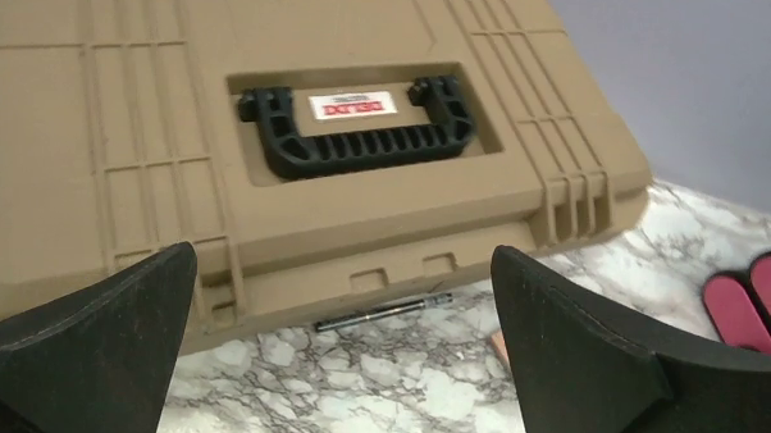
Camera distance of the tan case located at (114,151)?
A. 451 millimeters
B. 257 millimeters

B. 257 millimeters

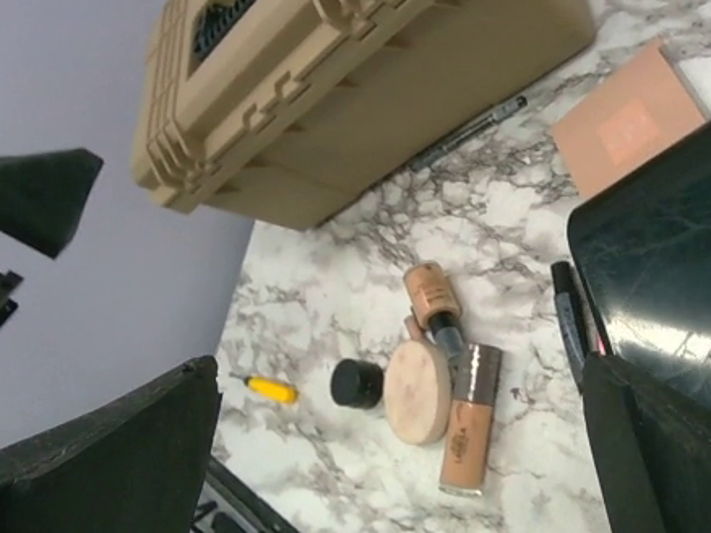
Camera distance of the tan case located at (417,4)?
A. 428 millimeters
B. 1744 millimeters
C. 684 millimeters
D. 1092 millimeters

A. 428 millimeters

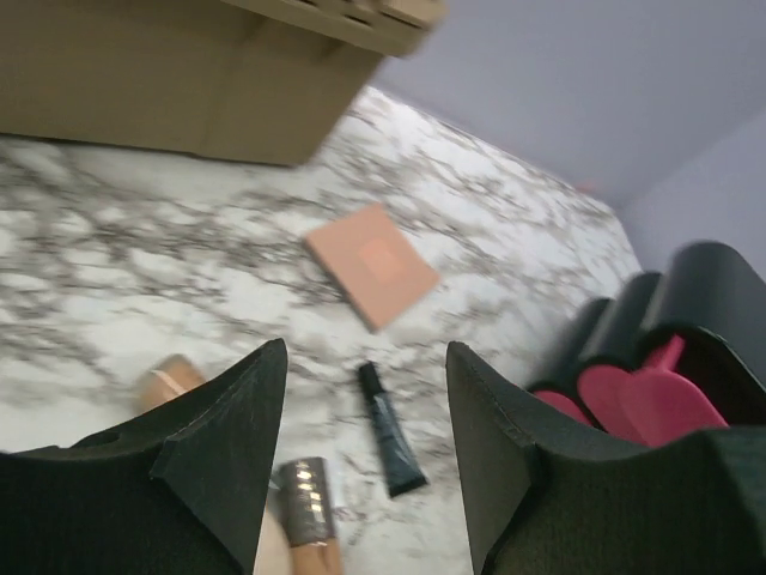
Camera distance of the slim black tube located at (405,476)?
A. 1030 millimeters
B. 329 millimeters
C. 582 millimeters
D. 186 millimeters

B. 329 millimeters

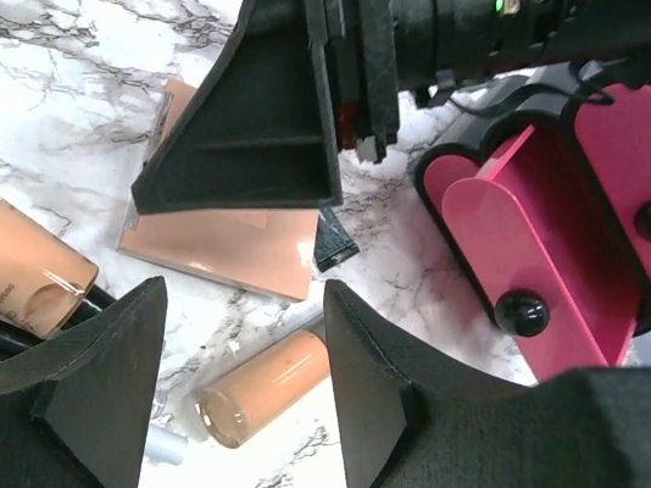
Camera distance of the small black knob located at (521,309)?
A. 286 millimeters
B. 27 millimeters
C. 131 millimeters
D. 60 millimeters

A. 286 millimeters

